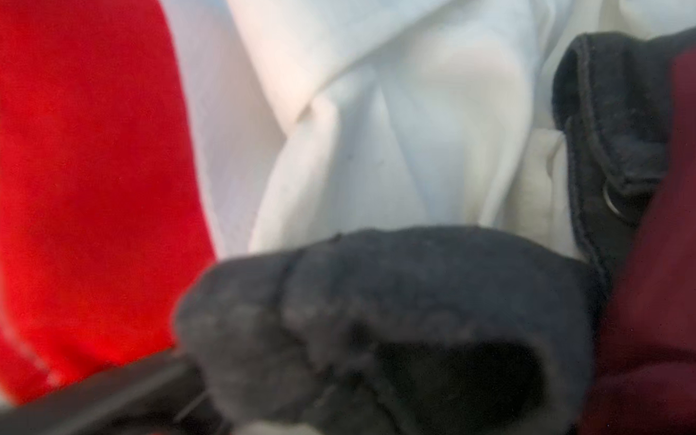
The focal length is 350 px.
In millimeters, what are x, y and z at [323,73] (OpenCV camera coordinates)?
(-3, -23, 63)

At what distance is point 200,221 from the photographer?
64 millimetres

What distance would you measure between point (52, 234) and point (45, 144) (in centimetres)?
1.2

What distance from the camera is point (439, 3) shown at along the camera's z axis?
0.074 m

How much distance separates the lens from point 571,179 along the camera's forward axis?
78mm

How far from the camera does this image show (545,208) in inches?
3.31

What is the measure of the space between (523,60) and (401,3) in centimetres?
3.0

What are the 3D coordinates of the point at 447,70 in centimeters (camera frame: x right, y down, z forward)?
(2.2, -2.9, 7.6)

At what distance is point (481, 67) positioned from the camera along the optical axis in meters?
0.077

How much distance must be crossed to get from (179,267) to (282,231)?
18 mm

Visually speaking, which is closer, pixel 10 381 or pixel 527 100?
pixel 10 381

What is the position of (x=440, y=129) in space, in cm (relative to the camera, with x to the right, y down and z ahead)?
(2.1, -1.8, 7.6)

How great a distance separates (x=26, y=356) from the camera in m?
0.054

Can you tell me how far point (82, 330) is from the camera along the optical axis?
56 millimetres

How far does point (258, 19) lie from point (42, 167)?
3.8 centimetres

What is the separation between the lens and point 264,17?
6.5cm

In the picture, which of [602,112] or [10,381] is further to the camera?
[602,112]

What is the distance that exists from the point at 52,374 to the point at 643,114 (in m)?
0.120

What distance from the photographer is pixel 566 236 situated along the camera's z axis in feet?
0.254

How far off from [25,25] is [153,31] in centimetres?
1.5
